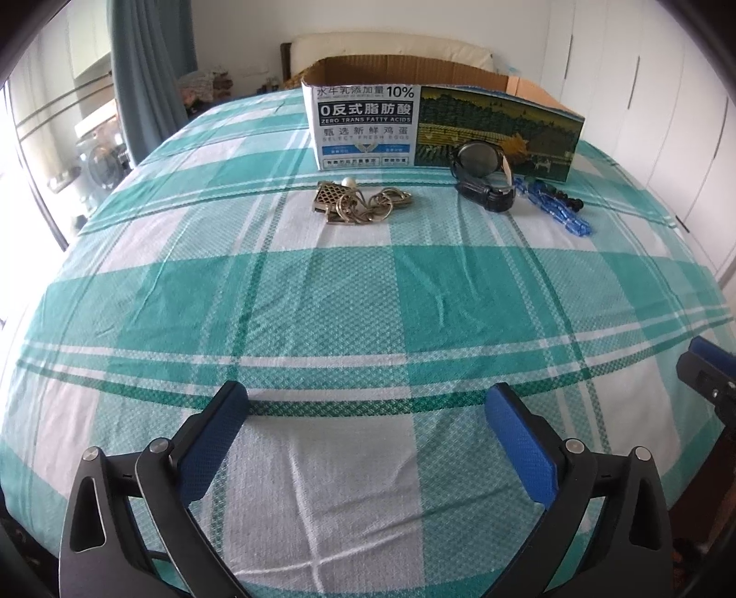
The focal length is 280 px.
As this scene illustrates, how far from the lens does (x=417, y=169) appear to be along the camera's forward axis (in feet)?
0.760

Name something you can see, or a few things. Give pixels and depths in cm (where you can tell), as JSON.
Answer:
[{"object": "blue bead chain", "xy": [558, 206]}, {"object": "open cardboard box", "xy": [368, 123], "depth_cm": 19.8}, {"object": "pearl", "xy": [349, 182], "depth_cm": 20.1}, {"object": "black wristwatch", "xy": [481, 171], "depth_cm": 22.1}]

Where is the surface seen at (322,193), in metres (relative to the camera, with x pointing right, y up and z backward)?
(-0.029, 0.074, -0.179)

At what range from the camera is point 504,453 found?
0.307 feet

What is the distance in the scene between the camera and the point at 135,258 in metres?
0.168

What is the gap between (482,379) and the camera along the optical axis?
0.115 m

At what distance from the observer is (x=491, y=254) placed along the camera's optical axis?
16.4 centimetres

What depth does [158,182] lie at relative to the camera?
251mm

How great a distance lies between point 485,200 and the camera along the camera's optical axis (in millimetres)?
189

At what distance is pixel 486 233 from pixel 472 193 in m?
0.041

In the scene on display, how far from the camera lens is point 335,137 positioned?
20.7cm

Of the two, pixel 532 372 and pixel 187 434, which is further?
pixel 532 372

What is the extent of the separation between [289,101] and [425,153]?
40.5 centimetres

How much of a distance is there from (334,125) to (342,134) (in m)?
0.011

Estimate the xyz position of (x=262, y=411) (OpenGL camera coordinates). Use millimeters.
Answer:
(-43, -44, -107)

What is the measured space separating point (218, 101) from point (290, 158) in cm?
226.1

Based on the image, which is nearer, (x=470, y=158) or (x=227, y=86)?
(x=470, y=158)

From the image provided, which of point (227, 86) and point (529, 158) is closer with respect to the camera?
point (529, 158)
